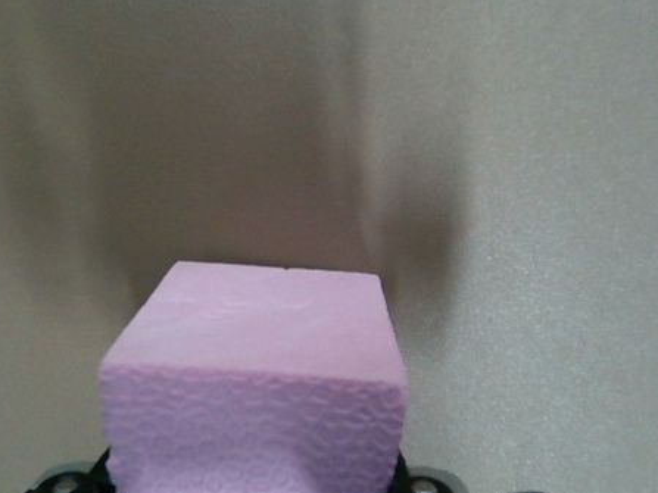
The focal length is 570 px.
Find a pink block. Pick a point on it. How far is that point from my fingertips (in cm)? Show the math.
Where the fingertips would meet: at (261, 454), depth ≈ 16.4 cm
Pink block: at (255, 380), depth ≈ 10.6 cm
Forward = object depth - fingertip depth = 10.6 - 16.4 = -5.8 cm
Right of the fingertips ≈ 0.3 cm
Down from the fingertips ≈ -3.6 cm
Straight-line distance = √(forward² + right² + down²) = √((-5.8)² + 0.3² + (-3.6)²) = 6.8 cm
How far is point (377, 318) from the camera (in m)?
0.13
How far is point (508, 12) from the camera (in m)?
0.14
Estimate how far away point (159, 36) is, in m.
0.15
